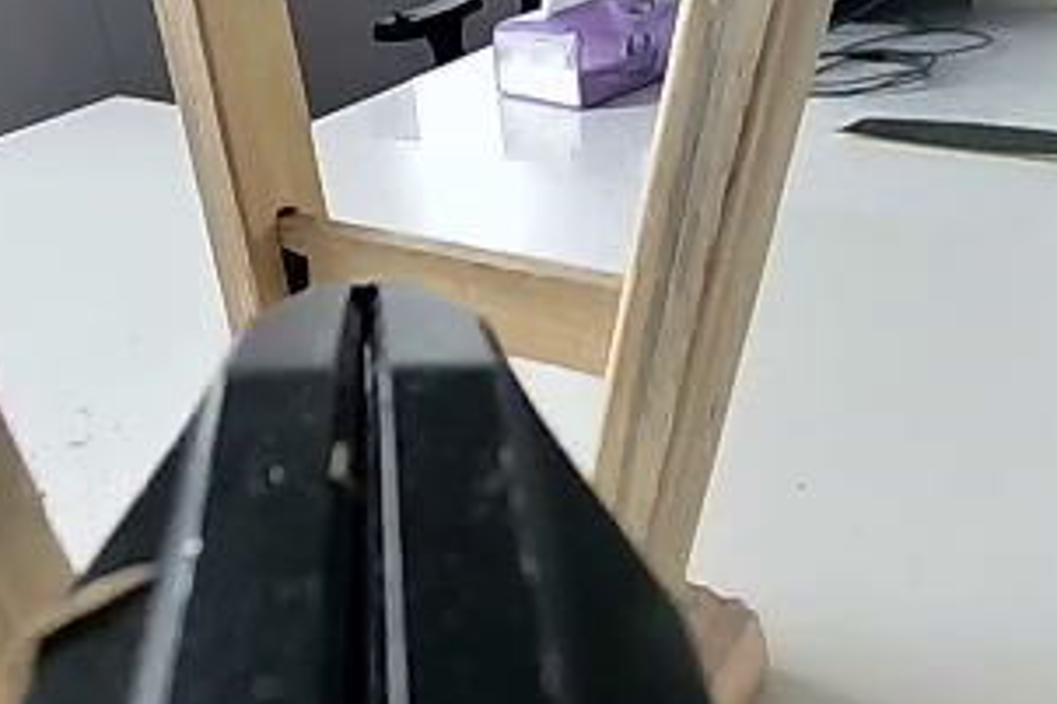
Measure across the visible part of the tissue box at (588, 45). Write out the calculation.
Actual size ≈ 7.3 cm
Endpoints: (578, 4), (603, 99)
Apparent size = √((603 − 578)² + (99 − 4)²) = 98 px
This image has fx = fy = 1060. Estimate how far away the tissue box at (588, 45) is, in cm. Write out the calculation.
Distance from the camera = focal length × actual size / apparent size = 1060 × 7.3 / 98 = 79.0 cm
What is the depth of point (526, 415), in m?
0.08
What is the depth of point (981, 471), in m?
0.36
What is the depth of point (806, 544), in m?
0.34
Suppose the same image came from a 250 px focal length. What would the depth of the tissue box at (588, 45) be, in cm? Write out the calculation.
Distance from the camera = focal length × actual size / apparent size = 250 × 7.3 / 98 = 18.6 cm
